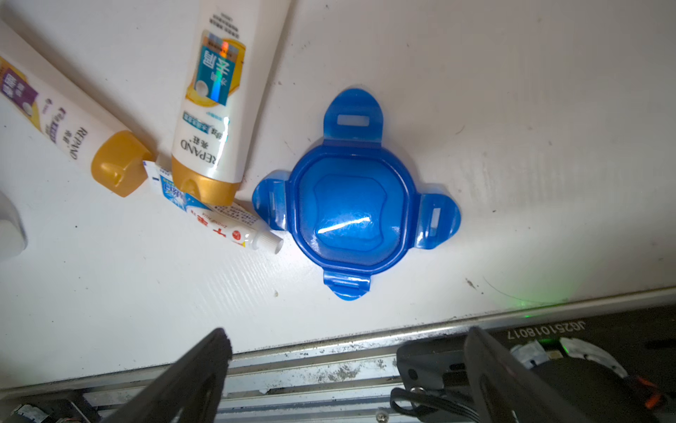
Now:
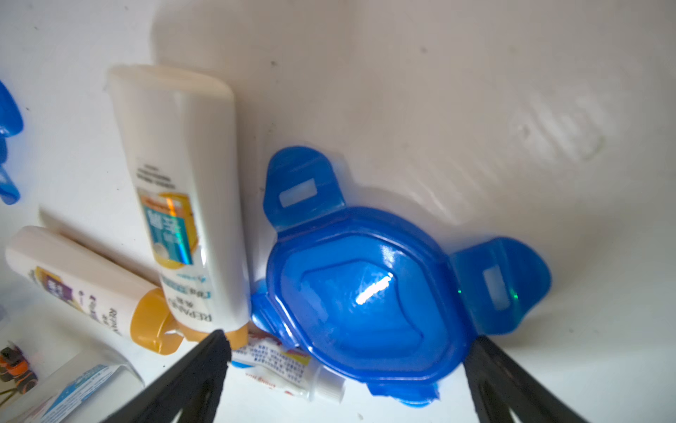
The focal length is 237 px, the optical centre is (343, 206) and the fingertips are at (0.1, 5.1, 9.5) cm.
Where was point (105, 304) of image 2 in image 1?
[76, 121]
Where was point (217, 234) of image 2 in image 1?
[251, 92]
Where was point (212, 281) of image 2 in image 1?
[232, 131]
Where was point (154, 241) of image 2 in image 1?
[198, 78]
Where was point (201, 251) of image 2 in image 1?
[236, 99]
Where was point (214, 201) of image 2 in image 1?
[257, 65]
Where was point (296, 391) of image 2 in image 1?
[245, 231]
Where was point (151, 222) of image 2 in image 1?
[204, 61]
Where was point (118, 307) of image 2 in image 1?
[90, 130]
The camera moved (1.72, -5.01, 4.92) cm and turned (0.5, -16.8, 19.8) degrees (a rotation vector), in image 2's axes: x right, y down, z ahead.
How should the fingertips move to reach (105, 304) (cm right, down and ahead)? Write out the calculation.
Match in image 1: (76, 121)
Lens distortion: small, but non-square pixels can throw off triangulation
Estimated depth ≈ 14.0 cm
Right of the camera ≈ -14.1 cm
Down from the camera ≈ 5.4 cm
From the fingertips = (right, down, depth) − fingertips = (-14.1, 5.4, 14.0) − (0.1, 5.1, 9.5) = (-14.2, 0.3, 4.5) cm
Between the fingers? no
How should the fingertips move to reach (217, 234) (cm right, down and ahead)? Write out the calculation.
Match in image 1: (251, 92)
Lens distortion: small, but non-square pixels can throw off triangulation
Estimated depth ≈ 9.0 cm
Right of the camera = (x − centre x) × depth / focal length = (217 − 343) × 9.0 / 237 = -4.8 cm
Down from the camera = (y − centre y) × depth / focal length = (234 − 206) × 9.0 / 237 = 1.1 cm
From the fingertips = (right, down, depth) − fingertips = (-4.8, 1.1, 9.0) − (0.1, 5.1, 9.5) = (-4.9, -4.0, -0.5) cm
Between the fingers? no
